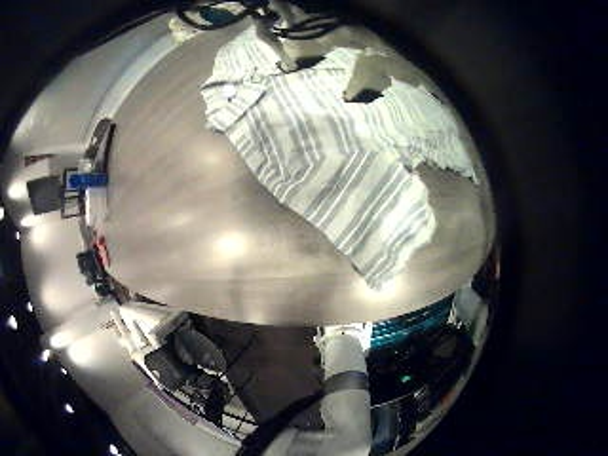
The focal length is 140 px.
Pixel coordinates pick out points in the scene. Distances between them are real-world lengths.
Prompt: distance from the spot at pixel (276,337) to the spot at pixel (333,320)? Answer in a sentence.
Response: In the real scene, the spot at pixel (276,337) and the spot at pixel (333,320) are separated by 1246 millimetres, point to point.

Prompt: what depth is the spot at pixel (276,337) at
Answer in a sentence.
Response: Relative to the camera, the spot at pixel (276,337) sits at a depth of 1229 millimetres.

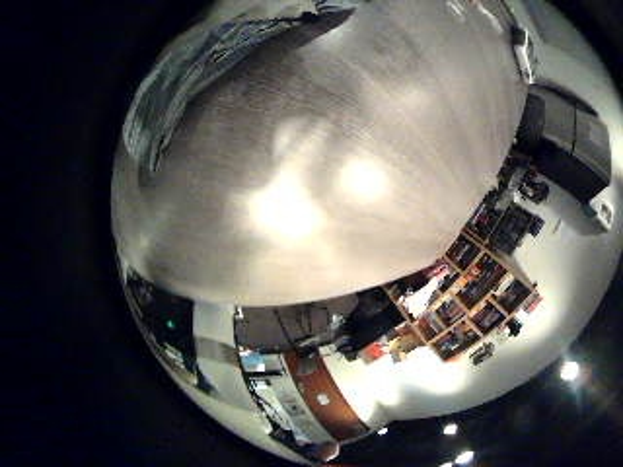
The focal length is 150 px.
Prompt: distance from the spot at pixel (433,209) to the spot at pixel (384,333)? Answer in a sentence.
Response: In the real scene, the spot at pixel (433,209) and the spot at pixel (384,333) are separated by 2492 millimetres, point to point.

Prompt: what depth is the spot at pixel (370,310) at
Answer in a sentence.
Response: Relative to the camera, the spot at pixel (370,310) sits at a depth of 1670 millimetres.

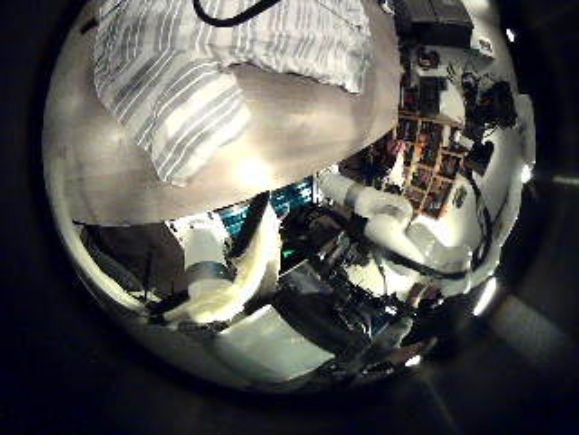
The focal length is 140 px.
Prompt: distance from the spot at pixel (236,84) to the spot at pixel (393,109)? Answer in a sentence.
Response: In the real scene, the spot at pixel (236,84) and the spot at pixel (393,109) are separated by 791 millimetres, point to point.

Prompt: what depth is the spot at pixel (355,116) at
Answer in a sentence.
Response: Relative to the camera, the spot at pixel (355,116) sits at a depth of 404 millimetres.

